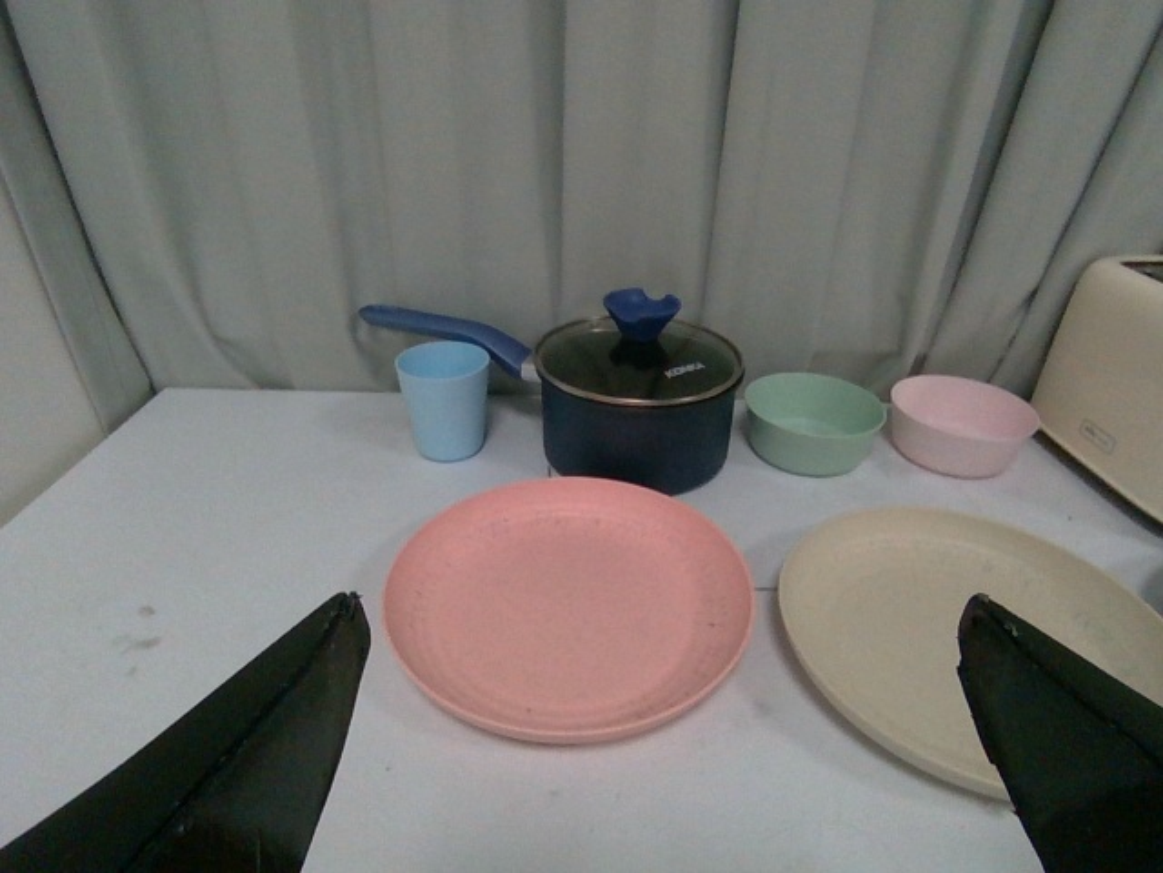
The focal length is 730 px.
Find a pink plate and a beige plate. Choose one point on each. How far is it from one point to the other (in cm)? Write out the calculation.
Pink plate: pixel (567, 606), depth: about 46.9 cm
Beige plate: pixel (891, 628), depth: about 44.4 cm
Offset in the image plane: about 19.9 cm
Depth offset = 46.9 - 44.4 = 2.5 cm
Total distance = sqrt(offset in the image plane^2 + depth offset^2) = sqrt(19.9^2 + 2.5^2) = 20.1 cm
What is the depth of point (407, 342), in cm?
67.5
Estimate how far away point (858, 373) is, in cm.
70.1
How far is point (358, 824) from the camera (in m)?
0.344
